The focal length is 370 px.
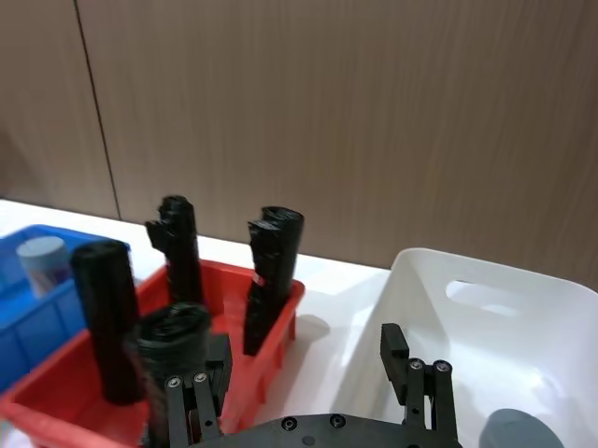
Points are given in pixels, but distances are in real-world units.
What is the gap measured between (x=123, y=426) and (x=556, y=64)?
0.59 meters

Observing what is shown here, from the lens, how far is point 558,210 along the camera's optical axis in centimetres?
48.1

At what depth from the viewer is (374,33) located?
458 millimetres

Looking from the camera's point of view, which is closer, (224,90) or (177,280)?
(177,280)

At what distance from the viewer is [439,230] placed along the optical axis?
54.3 cm

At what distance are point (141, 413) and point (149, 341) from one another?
18.4cm

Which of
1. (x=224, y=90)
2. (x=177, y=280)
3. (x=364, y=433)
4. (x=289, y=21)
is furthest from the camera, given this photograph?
(x=224, y=90)

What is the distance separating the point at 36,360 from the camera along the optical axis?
388mm

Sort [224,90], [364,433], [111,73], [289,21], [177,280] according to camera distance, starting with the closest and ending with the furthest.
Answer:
[364,433], [177,280], [289,21], [224,90], [111,73]

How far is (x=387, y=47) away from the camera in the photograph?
0.46 m

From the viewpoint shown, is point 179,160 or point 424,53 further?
point 179,160

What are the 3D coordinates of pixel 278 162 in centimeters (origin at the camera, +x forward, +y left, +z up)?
(57.2, 2.8, 9.6)

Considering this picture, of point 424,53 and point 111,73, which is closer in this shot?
point 424,53

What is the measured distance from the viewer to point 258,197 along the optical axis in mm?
609

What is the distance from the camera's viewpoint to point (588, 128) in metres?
0.43

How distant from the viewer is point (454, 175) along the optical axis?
502 millimetres

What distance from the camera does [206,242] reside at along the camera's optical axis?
2.145 ft

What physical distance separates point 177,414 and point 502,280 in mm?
368

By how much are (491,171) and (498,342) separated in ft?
0.72

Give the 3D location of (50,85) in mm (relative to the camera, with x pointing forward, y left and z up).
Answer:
(627, 424, 240)

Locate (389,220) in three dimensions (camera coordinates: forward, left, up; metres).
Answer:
(0.560, -0.140, 0.006)

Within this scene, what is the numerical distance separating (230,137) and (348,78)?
0.668 feet

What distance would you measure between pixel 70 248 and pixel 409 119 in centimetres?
50.0
